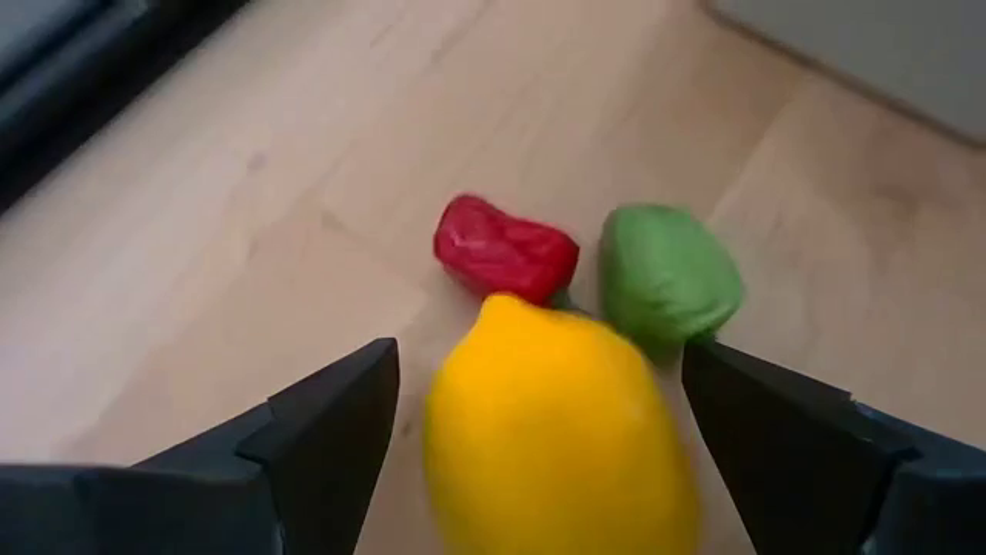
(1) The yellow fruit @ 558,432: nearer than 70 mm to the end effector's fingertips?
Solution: yes
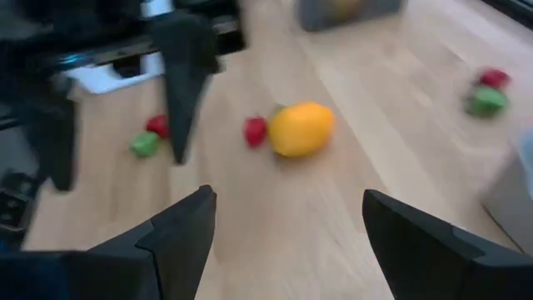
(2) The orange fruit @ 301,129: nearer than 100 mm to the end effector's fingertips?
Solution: no
